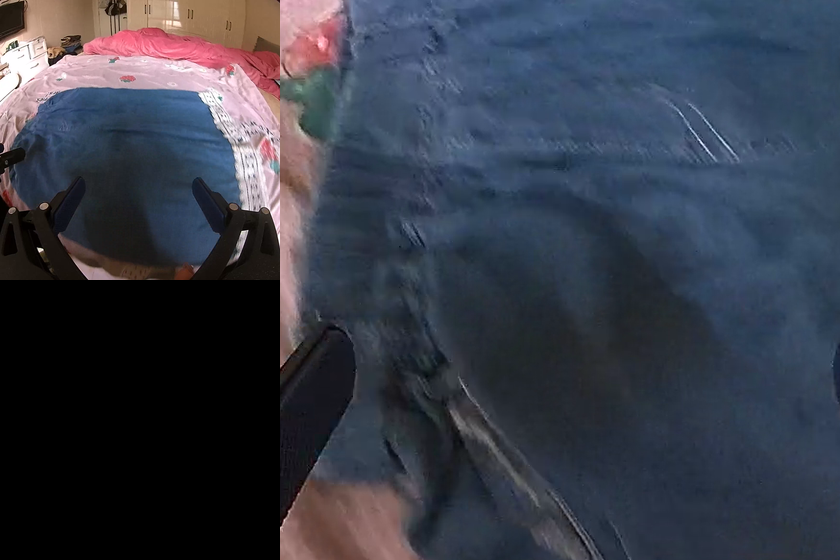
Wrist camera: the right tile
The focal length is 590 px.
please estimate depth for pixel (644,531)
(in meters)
0.135 m
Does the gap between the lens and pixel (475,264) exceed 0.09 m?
Yes
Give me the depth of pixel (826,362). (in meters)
0.164 m
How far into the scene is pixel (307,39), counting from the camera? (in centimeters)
22.5 cm
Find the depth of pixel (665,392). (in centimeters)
15.2 cm
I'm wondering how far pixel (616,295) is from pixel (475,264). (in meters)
0.039 m
